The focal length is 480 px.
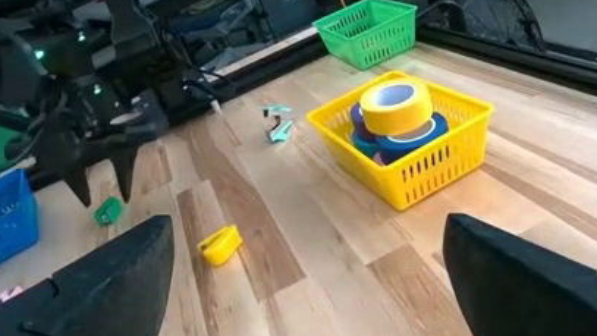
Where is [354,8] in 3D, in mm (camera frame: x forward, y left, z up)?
(780, -90, 263)

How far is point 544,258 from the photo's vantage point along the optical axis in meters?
0.084

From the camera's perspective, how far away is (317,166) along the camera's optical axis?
516 mm

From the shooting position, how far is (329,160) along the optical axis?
0.516 metres

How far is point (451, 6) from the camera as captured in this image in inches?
27.44

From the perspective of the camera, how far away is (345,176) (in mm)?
483

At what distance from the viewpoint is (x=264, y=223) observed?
1.511ft

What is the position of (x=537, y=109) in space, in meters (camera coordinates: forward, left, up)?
(0.470, -0.230, 0.057)

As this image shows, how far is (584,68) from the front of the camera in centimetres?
47.1

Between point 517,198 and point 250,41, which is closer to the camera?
point 517,198

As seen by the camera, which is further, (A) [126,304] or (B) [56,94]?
(B) [56,94]

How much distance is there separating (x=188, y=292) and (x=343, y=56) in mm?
455

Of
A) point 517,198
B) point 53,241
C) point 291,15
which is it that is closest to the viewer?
point 517,198

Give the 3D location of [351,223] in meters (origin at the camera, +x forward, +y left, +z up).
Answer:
(0.419, -0.045, -0.048)

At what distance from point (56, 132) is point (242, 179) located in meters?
0.203

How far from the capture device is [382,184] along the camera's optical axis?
40.3cm

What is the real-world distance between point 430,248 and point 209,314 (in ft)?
0.594

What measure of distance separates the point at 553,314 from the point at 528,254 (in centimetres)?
1.3

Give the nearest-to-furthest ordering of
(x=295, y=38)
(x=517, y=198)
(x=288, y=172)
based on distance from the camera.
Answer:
(x=517, y=198)
(x=288, y=172)
(x=295, y=38)

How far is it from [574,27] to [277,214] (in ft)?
8.483

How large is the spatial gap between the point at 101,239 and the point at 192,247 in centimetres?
14.0

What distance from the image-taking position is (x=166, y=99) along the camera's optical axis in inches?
29.31

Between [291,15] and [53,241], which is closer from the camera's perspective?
[53,241]
